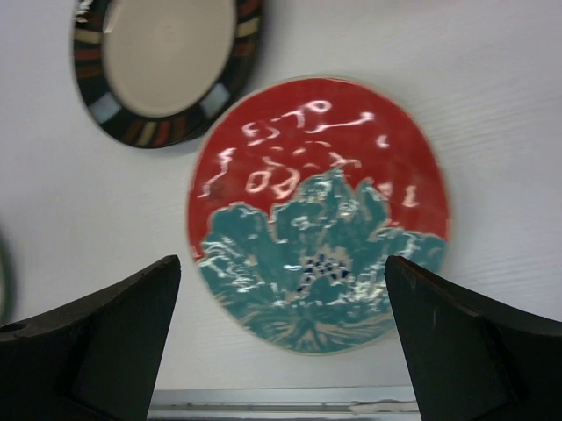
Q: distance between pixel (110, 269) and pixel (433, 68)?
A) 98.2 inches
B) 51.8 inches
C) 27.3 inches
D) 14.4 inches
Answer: D
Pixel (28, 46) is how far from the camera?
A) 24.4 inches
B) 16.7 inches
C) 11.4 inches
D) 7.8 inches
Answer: B
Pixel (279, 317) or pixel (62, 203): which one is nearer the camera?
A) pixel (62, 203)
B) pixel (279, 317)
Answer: B
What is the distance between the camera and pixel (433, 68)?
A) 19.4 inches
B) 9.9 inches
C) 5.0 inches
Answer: B
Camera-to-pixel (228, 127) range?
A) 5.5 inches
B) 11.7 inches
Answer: B
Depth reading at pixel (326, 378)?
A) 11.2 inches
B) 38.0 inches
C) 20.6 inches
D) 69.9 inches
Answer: A
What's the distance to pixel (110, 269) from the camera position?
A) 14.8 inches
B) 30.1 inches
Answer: A
